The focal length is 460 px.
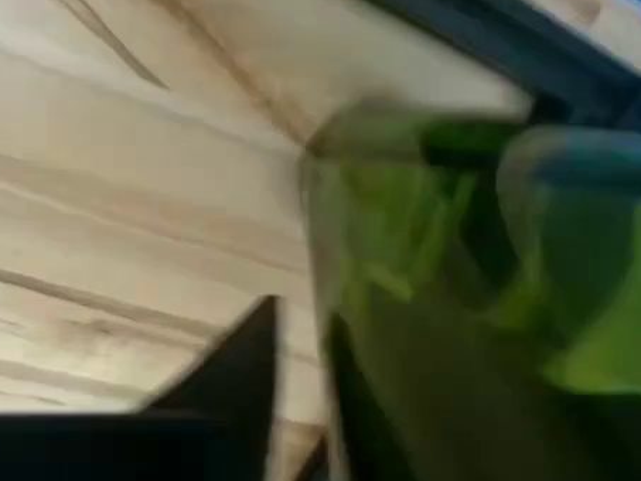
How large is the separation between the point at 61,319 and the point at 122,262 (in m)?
0.037

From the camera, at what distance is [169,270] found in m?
0.185

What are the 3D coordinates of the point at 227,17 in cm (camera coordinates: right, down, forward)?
(-3.2, -7.5, 15.3)

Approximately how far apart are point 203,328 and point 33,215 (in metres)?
0.083

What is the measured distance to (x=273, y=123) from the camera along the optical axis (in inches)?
6.78

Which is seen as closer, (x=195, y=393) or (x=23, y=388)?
(x=195, y=393)

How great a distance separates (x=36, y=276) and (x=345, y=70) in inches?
5.67

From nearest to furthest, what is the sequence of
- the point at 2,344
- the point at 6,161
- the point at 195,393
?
the point at 195,393 → the point at 6,161 → the point at 2,344

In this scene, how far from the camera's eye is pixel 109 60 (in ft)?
0.484

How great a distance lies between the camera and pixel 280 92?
0.168m

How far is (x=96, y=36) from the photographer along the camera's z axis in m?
0.144

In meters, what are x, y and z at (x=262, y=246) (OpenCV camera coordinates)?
(-0.025, 0.003, 0.192)

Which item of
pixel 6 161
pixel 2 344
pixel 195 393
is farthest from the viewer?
pixel 2 344

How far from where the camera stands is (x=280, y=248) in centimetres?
19.4

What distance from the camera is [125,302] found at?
0.185 m

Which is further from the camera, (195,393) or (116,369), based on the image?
(116,369)

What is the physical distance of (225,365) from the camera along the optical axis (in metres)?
0.070

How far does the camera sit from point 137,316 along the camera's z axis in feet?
0.621

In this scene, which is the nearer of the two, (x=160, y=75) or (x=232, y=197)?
(x=160, y=75)

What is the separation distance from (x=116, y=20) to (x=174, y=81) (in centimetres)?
2.6

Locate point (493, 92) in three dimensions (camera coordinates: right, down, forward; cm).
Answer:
(6.8, -5.9, 19.2)

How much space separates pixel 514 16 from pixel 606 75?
4.8 centimetres

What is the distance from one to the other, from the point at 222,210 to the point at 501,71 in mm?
122
